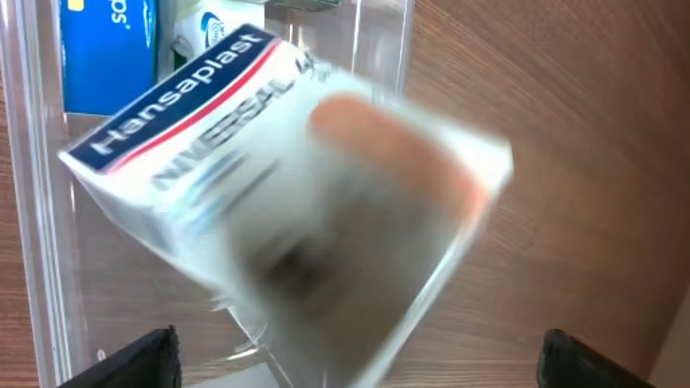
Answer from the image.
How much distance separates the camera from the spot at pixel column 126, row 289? 9.7 in
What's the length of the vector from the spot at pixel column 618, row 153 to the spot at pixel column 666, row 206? 6.9 in
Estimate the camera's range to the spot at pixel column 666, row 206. 22.3 in
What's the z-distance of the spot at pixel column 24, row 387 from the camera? 9.2 in
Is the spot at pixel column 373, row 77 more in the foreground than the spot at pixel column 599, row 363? no
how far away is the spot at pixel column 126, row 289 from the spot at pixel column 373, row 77 7.7 in
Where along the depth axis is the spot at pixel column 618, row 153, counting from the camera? 18.4 in
